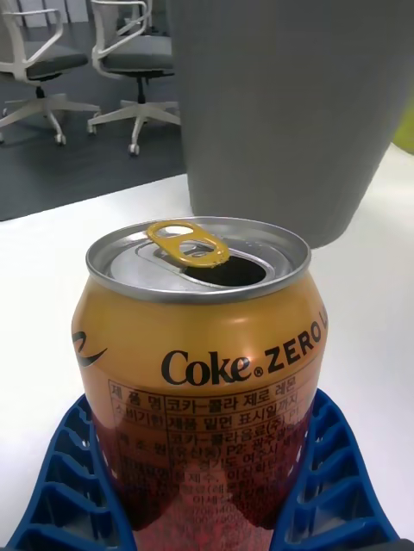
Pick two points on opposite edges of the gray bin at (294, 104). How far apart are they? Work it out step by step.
Real size: about 15.4 cm
Edges: (181, 124), (398, 124)
Size in the image = 398 - 181 = 217 px
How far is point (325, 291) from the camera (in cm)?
25.4
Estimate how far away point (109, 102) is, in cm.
260.0
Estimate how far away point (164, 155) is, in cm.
204.0
